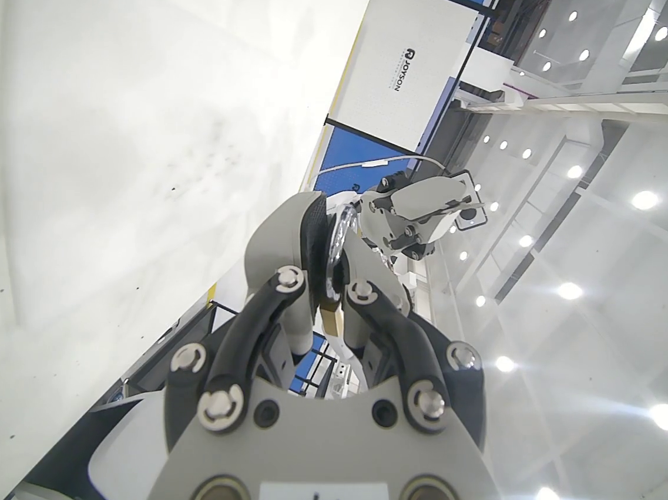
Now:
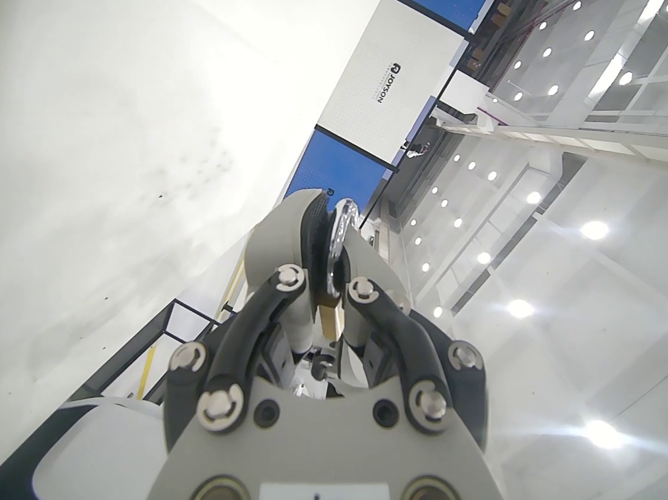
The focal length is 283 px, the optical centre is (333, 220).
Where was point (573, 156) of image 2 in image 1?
[614, 123]
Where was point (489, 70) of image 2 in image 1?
[512, 43]
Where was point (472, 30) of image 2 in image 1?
[486, 4]
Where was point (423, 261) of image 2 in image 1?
[461, 249]
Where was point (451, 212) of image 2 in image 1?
[486, 196]
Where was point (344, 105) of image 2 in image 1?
[361, 98]
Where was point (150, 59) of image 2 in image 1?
[140, 59]
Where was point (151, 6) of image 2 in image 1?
[133, 10]
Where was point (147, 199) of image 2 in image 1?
[160, 192]
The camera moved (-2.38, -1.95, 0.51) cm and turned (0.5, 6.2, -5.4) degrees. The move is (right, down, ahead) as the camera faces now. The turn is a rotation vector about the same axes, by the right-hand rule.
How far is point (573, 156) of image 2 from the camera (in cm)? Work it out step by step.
Same point in image 1: (614, 123)
Lens distortion: too large to triangulate
Depth by eye: about 723.5 cm
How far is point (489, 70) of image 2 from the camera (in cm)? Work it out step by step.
Same point in image 1: (512, 43)
Lens distortion: too large to triangulate
Depth by eye: about 940.5 cm
